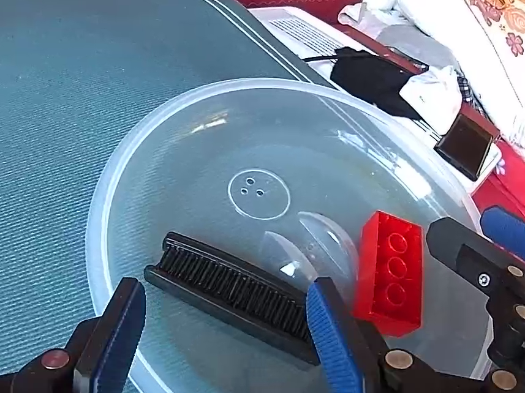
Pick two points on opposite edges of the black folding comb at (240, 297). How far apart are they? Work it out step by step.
True span: about 2.9 cm
Edges: (228, 323), (256, 267)
Span in pixels = sqrt((256 - 228)^2 + (323 - 267)^2) = 63 px
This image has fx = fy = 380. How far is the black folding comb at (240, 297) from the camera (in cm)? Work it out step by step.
Depth = focal length * true span / span in pixels = 380 * 2.9 / 63 = 17.5 cm
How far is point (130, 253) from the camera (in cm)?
16.0
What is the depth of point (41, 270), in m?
0.169
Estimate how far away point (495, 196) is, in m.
0.885
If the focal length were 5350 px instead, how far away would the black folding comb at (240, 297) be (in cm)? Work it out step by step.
Depth = focal length * true span / span in pixels = 5350 * 2.9 / 63 = 246.3 cm
